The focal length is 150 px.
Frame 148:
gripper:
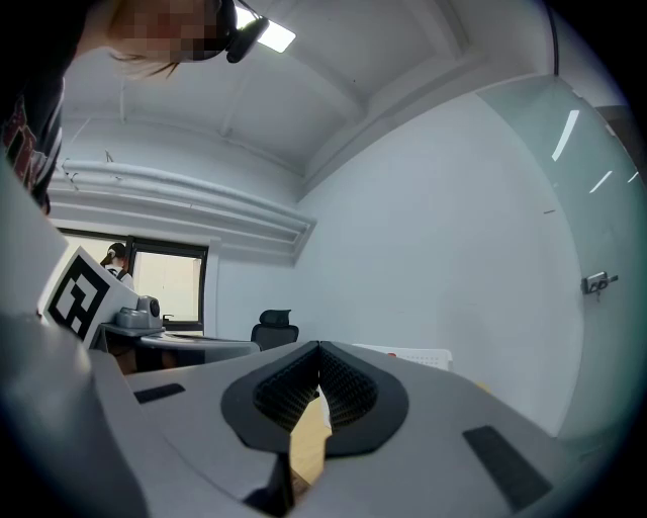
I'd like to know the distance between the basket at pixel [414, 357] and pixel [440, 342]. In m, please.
0.51
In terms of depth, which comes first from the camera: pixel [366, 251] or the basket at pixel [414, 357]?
basket at pixel [414, 357]
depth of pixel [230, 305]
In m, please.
1.36
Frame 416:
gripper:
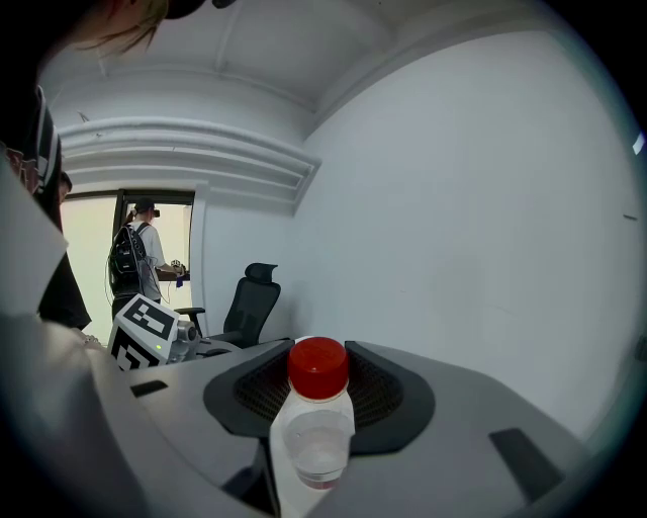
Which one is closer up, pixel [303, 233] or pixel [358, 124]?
pixel [358, 124]
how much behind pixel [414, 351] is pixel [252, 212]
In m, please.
0.78
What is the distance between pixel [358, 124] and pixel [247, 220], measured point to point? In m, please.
1.26
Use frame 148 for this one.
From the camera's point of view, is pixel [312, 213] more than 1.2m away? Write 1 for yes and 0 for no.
1
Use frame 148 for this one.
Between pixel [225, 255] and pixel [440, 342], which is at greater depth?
pixel [225, 255]
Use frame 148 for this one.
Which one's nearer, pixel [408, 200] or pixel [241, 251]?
pixel [408, 200]
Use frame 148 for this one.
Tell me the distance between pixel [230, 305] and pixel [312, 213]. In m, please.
1.34
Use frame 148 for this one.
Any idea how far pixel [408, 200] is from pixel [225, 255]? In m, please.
1.71
